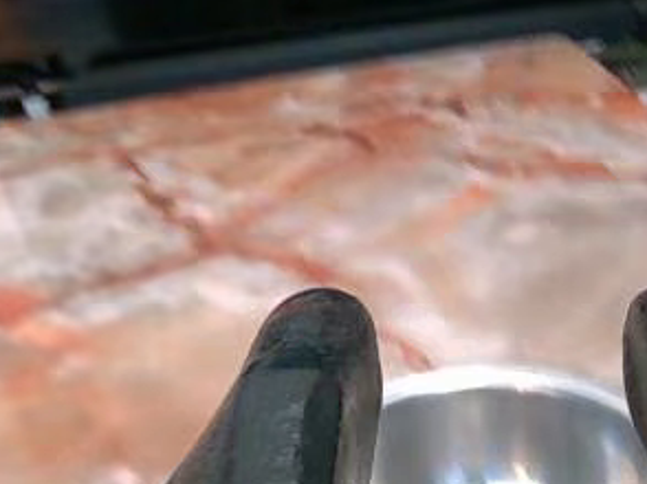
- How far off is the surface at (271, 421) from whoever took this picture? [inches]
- 2.7 inches.
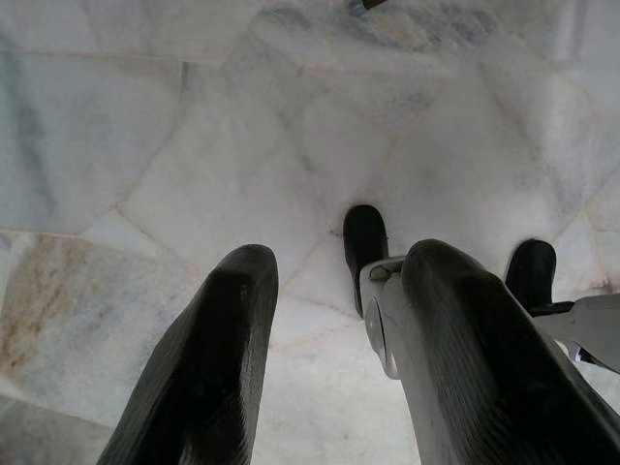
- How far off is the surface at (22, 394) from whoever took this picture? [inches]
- 28.3 inches.
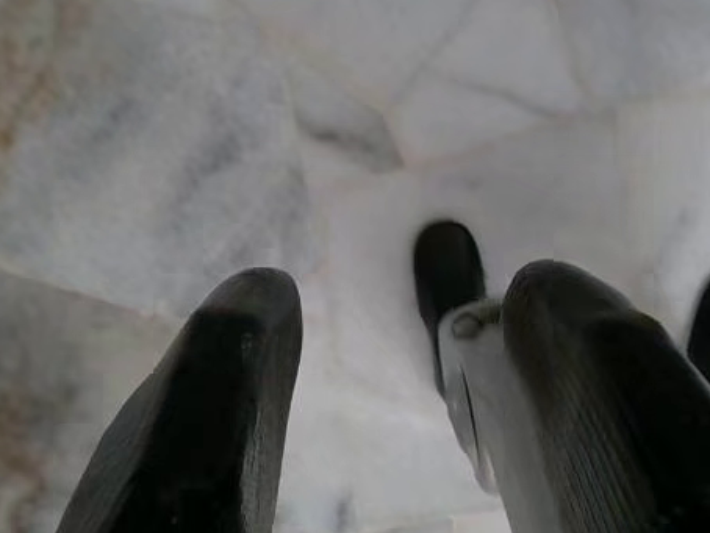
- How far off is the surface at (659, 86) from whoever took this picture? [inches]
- 25.4 inches.
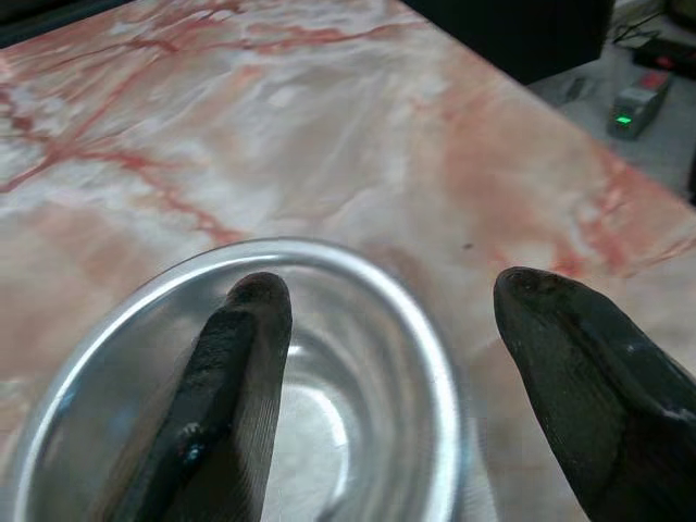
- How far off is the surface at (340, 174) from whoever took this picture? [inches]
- 9.3 inches.
